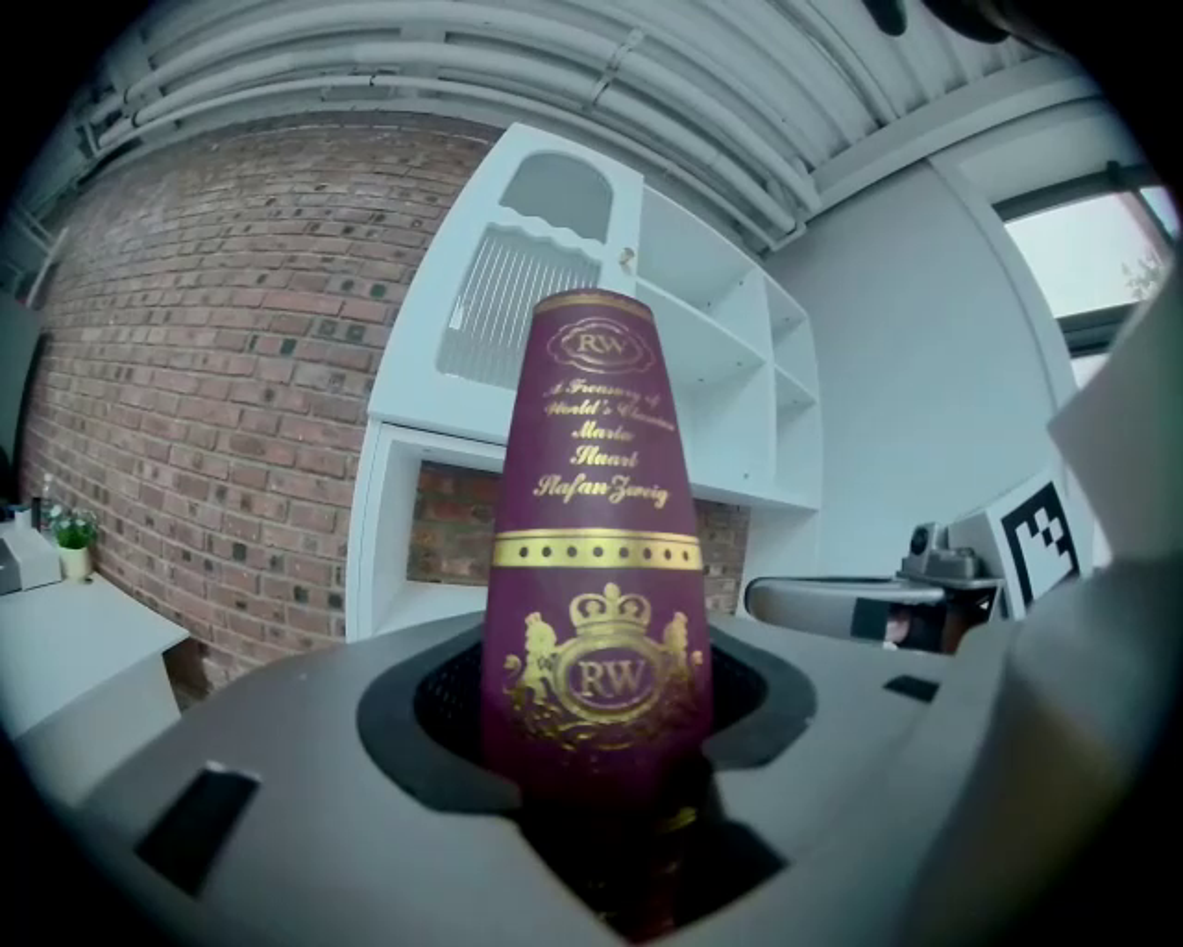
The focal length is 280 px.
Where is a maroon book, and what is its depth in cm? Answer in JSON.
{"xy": [597, 651], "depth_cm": 5.6}
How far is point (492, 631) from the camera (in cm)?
6.7
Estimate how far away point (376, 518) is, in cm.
25.6
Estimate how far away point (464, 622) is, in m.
0.084
